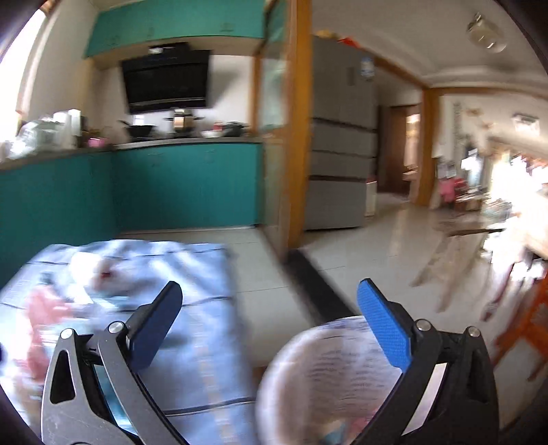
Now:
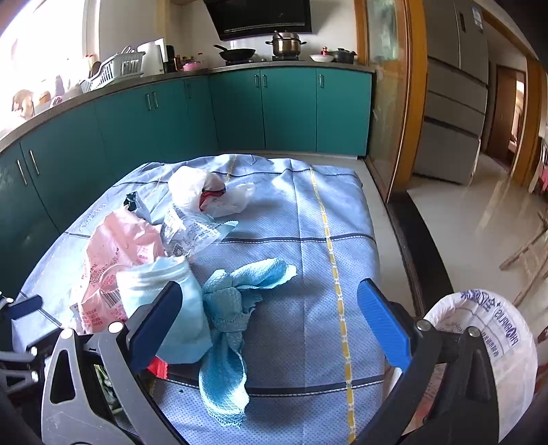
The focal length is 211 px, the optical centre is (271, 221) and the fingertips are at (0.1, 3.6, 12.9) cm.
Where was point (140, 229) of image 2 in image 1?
[57, 303]
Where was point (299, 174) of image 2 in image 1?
[174, 254]
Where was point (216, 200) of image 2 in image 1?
[109, 280]
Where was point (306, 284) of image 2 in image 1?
[176, 339]
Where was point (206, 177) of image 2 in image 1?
[100, 262]
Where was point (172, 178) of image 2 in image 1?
[73, 261]
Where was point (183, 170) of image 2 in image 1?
[81, 255]
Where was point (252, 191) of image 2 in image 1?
[136, 272]
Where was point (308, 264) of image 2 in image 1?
[178, 324]
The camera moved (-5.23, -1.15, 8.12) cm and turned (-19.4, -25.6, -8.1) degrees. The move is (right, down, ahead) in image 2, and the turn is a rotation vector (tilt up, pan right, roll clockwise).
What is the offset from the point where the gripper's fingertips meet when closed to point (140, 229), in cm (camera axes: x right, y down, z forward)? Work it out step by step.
Match in image 1: (57, 303)
Lens distortion: too large to triangulate
Estimated depth ≈ 17.1 cm
Right of the camera ≈ -12.3 cm
Down from the camera ≈ 0.7 cm
Offset = (right, down, depth) − fingertips = (-12.3, 0.7, 17.1) − (0.1, 3.6, 12.9) = (-12.4, -2.9, 4.2) cm
Between the fingers? no
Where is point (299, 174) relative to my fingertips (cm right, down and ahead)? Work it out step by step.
Match in image 1: (174, 254)
Lens distortion: too large to triangulate
Estimated depth ≈ 35.8 cm
Right of the camera ≈ 5.0 cm
Down from the camera ≈ -8.2 cm
Offset = (right, down, depth) − fingertips = (5.0, -8.2, 35.8) − (0.1, 3.6, 12.9) = (4.9, -11.8, 22.9) cm
Between the fingers? no
